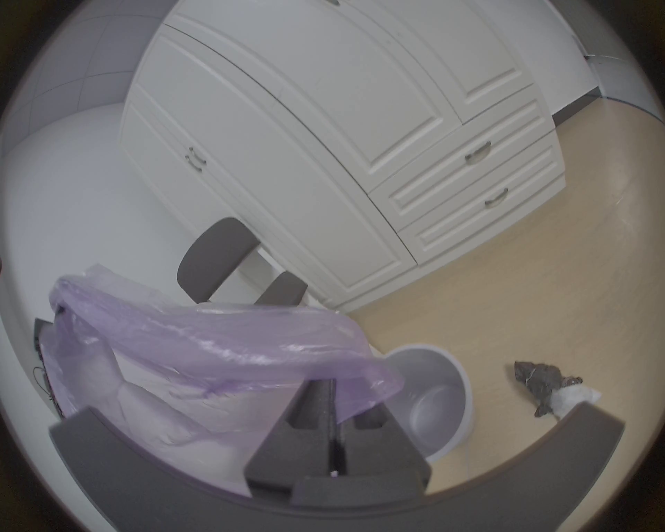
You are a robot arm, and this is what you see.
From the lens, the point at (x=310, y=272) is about 838 millimetres away.
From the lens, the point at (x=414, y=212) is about 591 millimetres away.
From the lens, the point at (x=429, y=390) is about 396 millimetres away.
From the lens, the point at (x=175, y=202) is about 718 millimetres away.
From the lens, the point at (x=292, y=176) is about 589 millimetres away.
